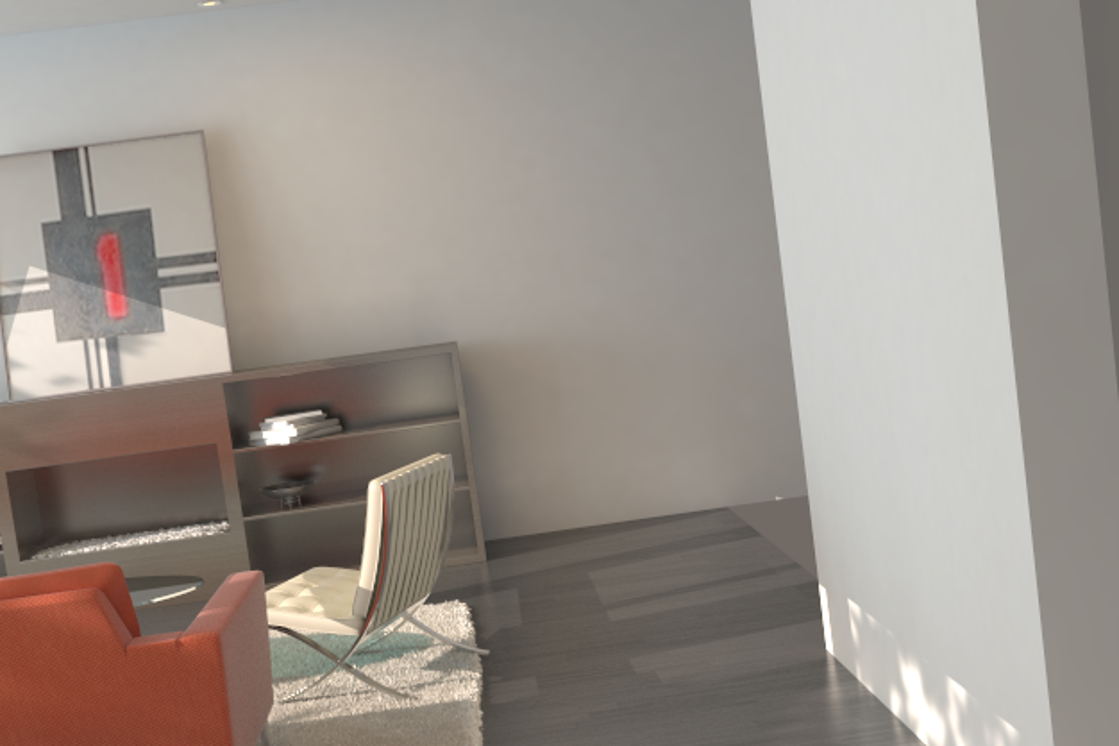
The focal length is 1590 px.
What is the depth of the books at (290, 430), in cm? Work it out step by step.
Opposite edges: (249, 436), (343, 427)
Real span ≈ 50.7 cm
Apparent span = √((343 - 249)² + (436 - 427)²) = 94 px
Distance from the camera = focal length × real span / apparent span = 1590 × 50.7 / 94 = 857.6 cm
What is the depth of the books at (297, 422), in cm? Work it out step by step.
Opposite edges: (260, 428), (327, 416)
Real span ≈ 36.2 cm
Apparent span = √((327 - 260)² + (428 - 416)²) = 68 px
Distance from the camera = focal length × real span / apparent span = 1590 × 36.2 / 68 = 846.4 cm
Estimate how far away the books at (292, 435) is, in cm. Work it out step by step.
Opposite edges: (248, 440), (342, 428)
Real span ≈ 51.1 cm
Apparent span = √((342 - 248)² + (440 - 428)²) = 95 px
Distance from the camera = focal length × real span / apparent span = 1590 × 51.1 / 95 = 855.3 cm
